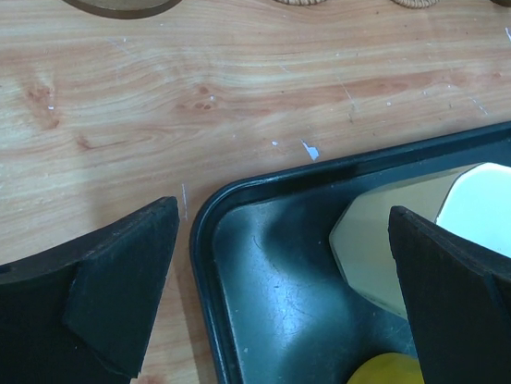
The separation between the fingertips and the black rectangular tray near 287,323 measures 4.6 in.
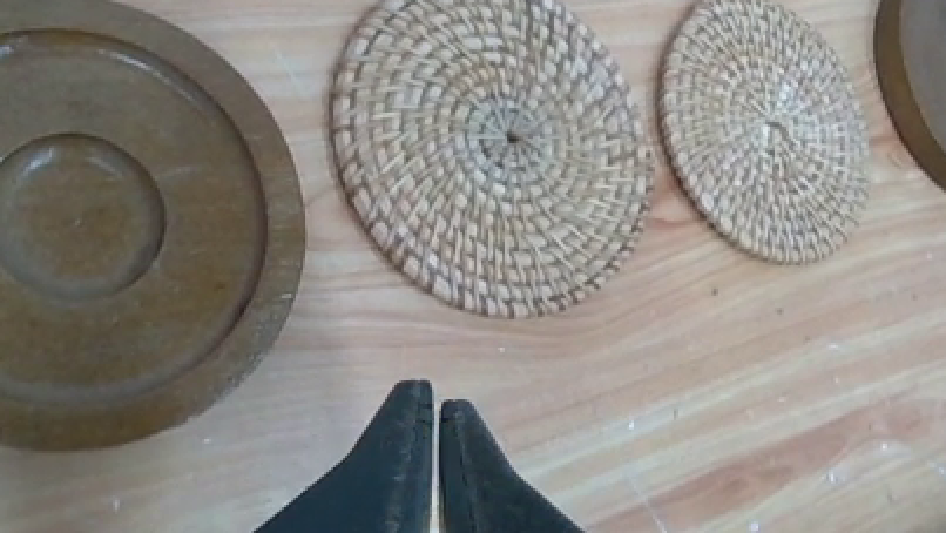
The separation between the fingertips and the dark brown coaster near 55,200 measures 4.7 in.
